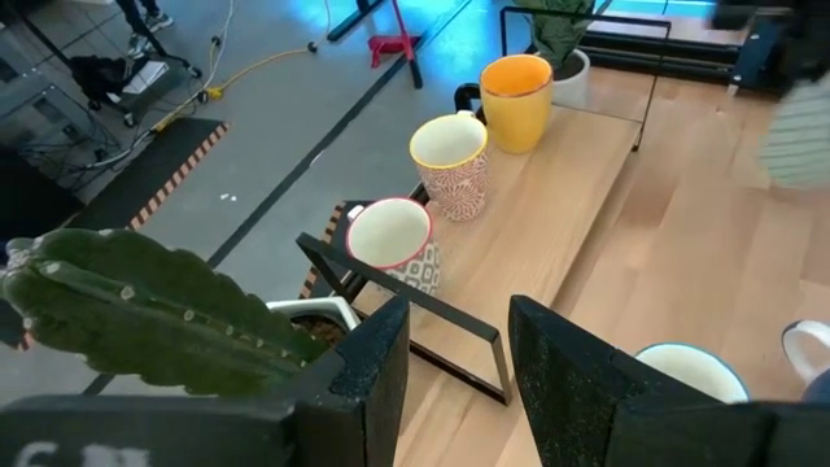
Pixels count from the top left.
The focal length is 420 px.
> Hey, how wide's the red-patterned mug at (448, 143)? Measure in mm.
77 mm
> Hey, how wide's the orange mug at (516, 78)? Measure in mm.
84 mm
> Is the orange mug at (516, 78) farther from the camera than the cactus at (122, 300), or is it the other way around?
the orange mug
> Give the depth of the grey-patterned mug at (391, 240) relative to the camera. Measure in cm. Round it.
42 cm
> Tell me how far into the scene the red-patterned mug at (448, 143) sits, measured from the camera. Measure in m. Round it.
0.49 m
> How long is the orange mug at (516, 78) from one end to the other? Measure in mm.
122 mm
